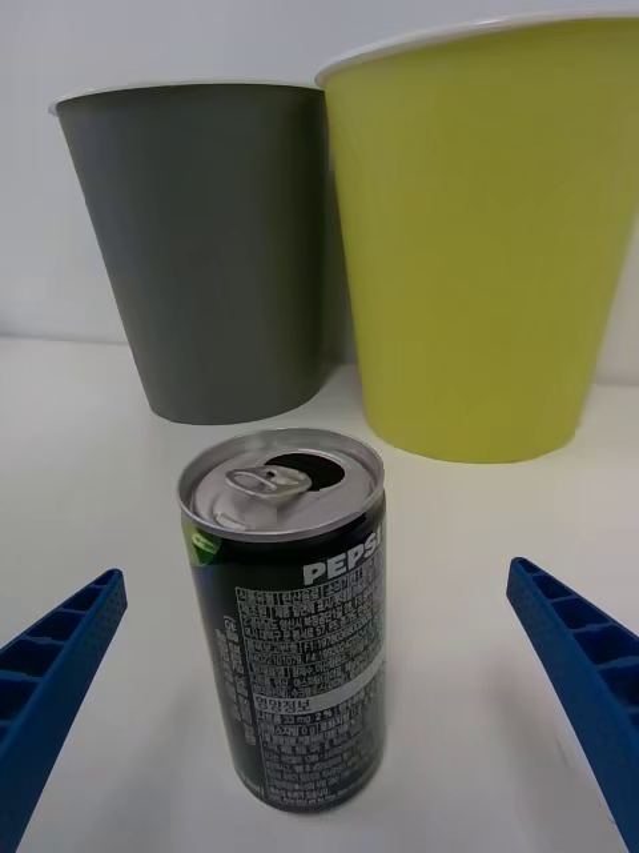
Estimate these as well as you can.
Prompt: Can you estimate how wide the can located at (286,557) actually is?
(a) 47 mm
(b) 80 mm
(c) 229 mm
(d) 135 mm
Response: a

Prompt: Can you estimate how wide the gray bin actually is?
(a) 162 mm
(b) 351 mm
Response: a

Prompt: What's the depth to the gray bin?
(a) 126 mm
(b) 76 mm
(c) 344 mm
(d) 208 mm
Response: c

